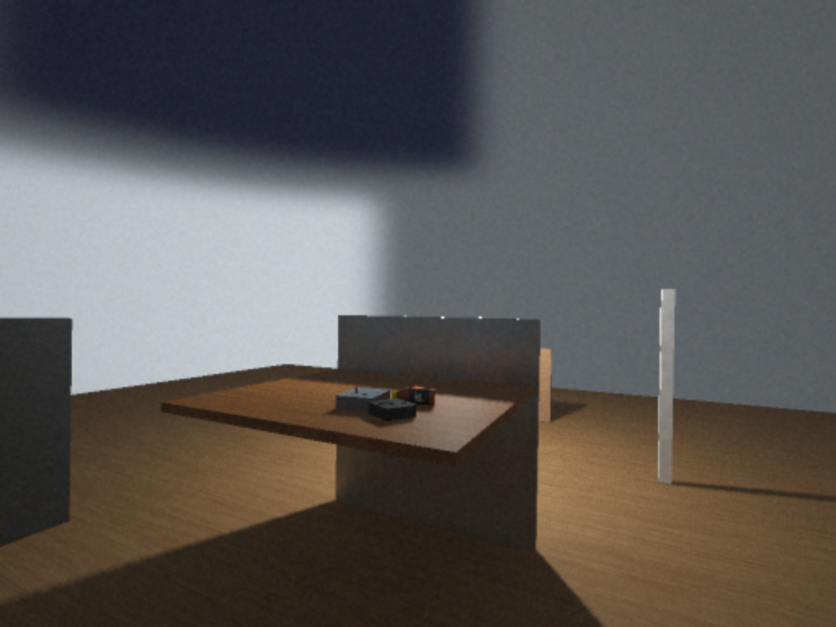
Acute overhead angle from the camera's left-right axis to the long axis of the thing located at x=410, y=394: 5°
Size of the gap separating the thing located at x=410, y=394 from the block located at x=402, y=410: 0.051 m
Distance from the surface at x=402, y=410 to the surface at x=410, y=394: 0.156 m
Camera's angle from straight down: 90°
